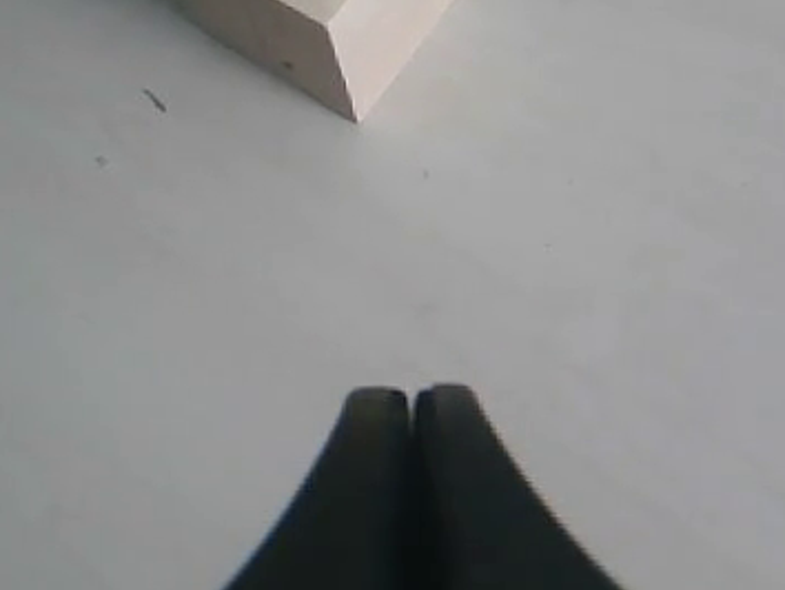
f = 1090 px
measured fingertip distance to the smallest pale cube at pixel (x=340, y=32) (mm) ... 259
